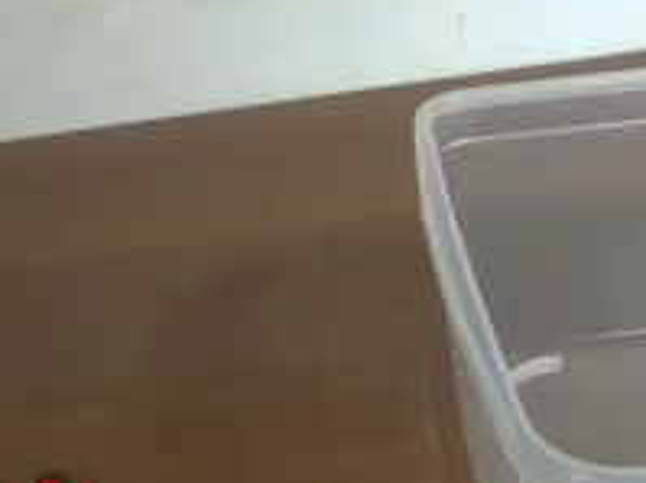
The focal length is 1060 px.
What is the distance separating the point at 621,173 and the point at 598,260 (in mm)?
33

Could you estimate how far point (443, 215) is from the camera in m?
0.29

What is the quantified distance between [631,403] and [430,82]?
0.997 ft

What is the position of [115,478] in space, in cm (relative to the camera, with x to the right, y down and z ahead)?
(-7.2, 8.1, 35.3)

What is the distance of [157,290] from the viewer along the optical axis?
458mm

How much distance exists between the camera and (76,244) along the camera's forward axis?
0.50 meters

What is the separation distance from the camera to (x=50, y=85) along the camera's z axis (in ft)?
2.00

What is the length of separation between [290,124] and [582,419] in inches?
11.25

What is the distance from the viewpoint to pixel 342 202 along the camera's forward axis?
0.52 metres

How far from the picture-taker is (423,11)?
61.4cm

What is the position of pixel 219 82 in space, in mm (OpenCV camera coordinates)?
(-62, -93, 620)

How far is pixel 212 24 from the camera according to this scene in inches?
23.76

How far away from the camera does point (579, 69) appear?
2.044 ft

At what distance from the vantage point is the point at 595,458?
1.135ft

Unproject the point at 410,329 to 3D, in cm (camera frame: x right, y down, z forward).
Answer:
(3.2, 3.4, 41.9)
